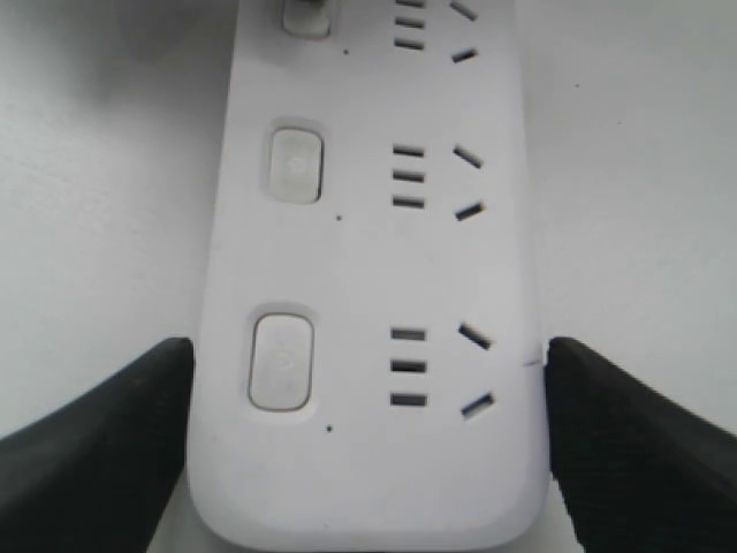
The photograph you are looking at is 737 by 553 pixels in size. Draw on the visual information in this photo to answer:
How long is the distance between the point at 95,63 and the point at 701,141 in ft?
0.589

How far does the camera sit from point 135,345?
0.415 feet

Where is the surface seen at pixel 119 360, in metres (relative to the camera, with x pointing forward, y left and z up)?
(0.125, 0.054, -0.024)

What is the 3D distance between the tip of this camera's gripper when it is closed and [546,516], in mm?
53

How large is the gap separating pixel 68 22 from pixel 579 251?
149mm

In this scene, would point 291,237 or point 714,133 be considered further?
point 714,133

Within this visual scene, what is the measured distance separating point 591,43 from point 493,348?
0.119 meters

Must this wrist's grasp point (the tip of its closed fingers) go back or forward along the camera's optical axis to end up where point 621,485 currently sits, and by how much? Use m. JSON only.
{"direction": "back", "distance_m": 0.029}

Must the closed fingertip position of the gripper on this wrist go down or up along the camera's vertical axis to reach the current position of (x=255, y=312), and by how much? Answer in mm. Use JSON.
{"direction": "up", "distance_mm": 20}

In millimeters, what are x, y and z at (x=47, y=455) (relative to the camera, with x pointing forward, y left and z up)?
(72, 40, -26)

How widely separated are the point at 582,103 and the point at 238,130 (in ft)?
0.362

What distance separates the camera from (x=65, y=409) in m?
0.086

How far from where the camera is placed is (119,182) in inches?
5.38

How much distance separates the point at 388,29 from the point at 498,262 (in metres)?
0.062

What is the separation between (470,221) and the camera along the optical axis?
0.411ft

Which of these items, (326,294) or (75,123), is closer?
(326,294)

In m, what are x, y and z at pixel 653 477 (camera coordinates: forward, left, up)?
(0.081, -0.040, -0.032)

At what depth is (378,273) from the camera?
0.384 feet

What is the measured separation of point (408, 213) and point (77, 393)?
8.0 centimetres

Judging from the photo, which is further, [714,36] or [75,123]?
[714,36]

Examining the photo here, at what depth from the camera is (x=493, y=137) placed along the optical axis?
0.134 m

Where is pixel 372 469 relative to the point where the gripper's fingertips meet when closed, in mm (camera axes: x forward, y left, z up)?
(-15, 1, -8)

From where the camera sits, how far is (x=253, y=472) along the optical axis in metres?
0.101

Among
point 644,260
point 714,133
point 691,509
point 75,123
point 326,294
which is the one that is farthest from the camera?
point 714,133

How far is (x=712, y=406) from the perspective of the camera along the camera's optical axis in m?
0.154

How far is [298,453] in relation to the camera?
103mm

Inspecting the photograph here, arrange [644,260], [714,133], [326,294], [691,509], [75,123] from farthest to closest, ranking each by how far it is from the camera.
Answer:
[714,133] > [644,260] > [75,123] > [326,294] > [691,509]
